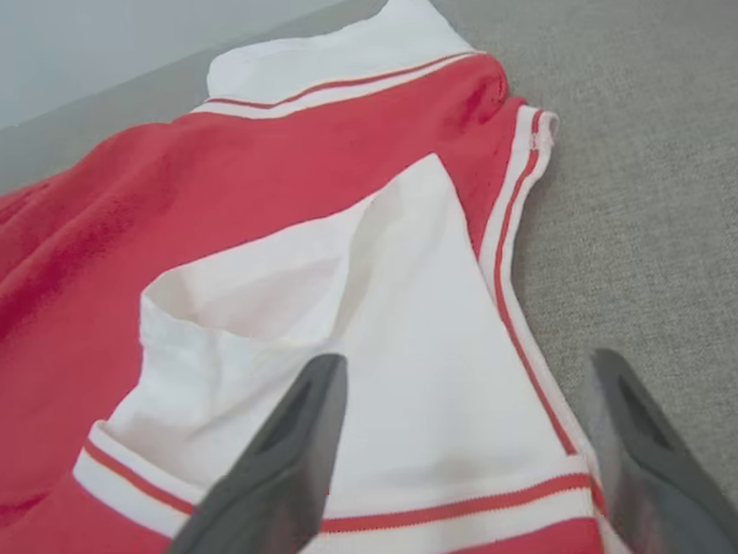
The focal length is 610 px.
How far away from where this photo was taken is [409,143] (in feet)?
0.813

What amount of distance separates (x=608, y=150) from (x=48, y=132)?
1.258 feet

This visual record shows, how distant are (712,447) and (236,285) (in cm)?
16.0

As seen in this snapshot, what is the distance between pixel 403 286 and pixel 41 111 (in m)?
0.672

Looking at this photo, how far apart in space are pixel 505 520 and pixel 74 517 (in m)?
0.129

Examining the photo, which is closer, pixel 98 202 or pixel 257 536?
pixel 257 536

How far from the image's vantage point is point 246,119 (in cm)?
30.7

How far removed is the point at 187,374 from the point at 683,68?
0.705 ft

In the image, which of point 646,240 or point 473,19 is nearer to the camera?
point 646,240

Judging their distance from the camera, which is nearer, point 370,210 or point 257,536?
point 257,536

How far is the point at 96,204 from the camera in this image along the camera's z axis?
0.296 m

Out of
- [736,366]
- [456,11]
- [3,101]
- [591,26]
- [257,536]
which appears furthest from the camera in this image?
[3,101]

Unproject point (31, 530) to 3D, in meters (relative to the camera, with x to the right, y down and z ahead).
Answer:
(-0.100, 0.076, 0.192)

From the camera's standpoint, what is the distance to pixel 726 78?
0.219 m

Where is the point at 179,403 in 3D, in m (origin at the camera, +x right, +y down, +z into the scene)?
(-0.056, 0.039, 0.193)

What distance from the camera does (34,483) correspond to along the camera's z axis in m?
0.223

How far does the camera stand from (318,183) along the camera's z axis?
10.23 inches

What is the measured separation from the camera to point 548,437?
146 millimetres

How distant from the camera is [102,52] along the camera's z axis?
2.255ft

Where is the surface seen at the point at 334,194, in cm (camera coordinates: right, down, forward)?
(-1.2, -3.2, 25.1)

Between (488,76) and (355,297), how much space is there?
11.6cm

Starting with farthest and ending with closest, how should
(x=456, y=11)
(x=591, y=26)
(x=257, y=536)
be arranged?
(x=456, y=11) > (x=591, y=26) > (x=257, y=536)

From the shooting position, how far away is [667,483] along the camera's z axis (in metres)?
0.071
